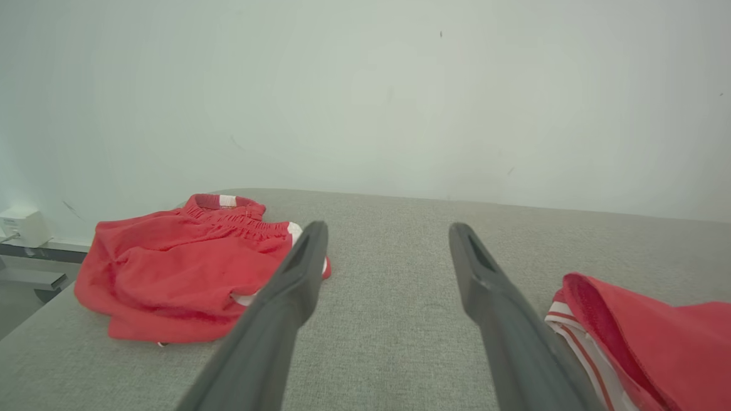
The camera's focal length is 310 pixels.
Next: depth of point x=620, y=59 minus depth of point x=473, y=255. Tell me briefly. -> By about 45.0 cm.
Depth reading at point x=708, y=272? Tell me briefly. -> Estimated at 31.4 cm.
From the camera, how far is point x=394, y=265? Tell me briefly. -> Roughly 31.2 cm from the viewpoint.
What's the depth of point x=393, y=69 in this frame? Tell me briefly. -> Looks like 58.5 cm.
